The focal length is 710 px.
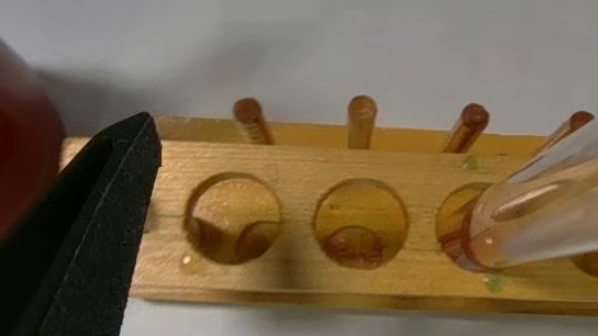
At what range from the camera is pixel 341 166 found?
0.580 ft

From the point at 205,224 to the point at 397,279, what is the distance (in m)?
0.049

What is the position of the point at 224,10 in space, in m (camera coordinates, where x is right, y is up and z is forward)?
(-0.029, 0.064, 0.290)

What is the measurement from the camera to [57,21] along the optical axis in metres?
0.292

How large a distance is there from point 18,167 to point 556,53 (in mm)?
202

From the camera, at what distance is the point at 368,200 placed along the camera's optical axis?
17.7cm

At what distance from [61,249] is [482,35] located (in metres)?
0.227

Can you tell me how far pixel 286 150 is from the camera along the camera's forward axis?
17.8 cm

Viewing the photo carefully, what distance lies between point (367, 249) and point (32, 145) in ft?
0.411

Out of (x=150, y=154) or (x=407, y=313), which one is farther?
(x=407, y=313)

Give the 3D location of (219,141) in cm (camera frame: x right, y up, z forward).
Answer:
(-2.0, 0.7, 19.3)

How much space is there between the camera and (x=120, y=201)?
0.339 ft

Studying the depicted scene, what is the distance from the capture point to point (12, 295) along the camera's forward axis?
84 millimetres

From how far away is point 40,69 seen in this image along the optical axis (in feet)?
0.940

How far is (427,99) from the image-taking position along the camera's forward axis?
0.274 m

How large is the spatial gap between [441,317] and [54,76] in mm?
173

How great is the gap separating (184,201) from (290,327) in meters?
0.095

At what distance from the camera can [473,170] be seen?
0.174m

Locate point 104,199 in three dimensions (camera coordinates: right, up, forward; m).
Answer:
(-0.025, -0.004, 0.097)
